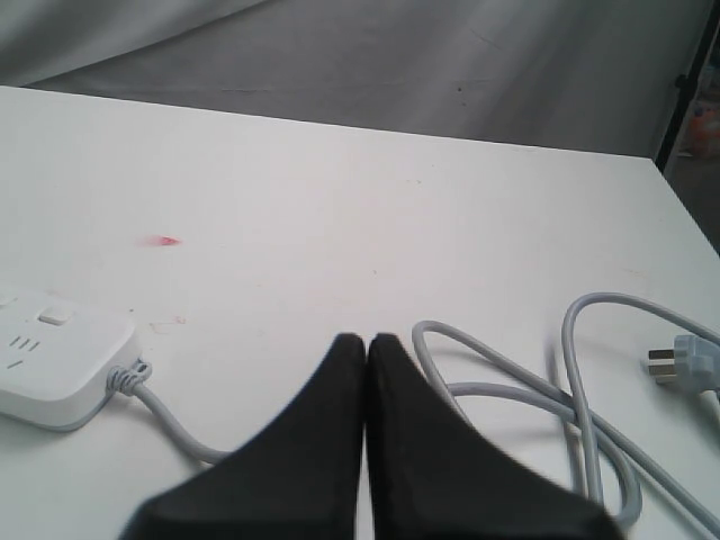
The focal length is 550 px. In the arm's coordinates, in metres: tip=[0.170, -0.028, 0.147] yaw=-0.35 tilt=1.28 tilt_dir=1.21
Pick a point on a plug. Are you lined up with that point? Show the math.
Plug: pixel (685, 365)
Spot straight below the gripper: below the image
Error right in the image ≈ 0.215 m
Error up in the image ≈ 0.158 m
Image right, in the arm's axes = (cos(yaw), sin(yaw)) = (cos(-0.35), sin(-0.35)) = (0.939, -0.343)
Image up, in the arm's axes = (-sin(yaw), cos(yaw)) = (0.343, 0.939)
Move = error right × image right + error up × image up = 0.215 × (0.939, -0.343) + 0.158 × (0.343, 0.939) = (0.256, 0.075) m
Target = tip + move = (0.170, -0.028) + (0.256, 0.075) = (0.426, 0.047) m
Distance to move = √(0.256² + 0.075²) = 0.267 m
Lined up (within 0.02 m)? 0.267 ≥ 0.02, so no
